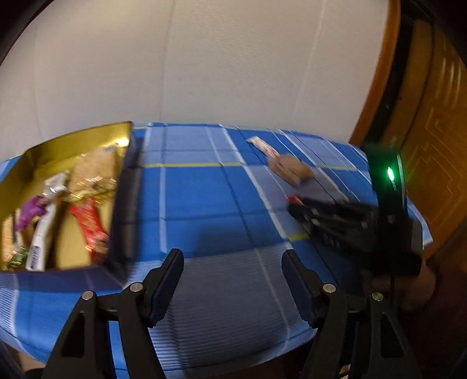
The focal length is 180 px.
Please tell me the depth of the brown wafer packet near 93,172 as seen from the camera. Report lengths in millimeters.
185 millimeters

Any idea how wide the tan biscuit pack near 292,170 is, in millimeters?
68 millimeters

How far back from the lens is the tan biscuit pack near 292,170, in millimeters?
278 millimeters

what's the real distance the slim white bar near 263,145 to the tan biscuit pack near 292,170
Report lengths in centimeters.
10.2 centimeters

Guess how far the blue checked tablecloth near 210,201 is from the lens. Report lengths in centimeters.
23.0 centimeters

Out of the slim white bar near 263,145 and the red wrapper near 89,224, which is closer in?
The red wrapper

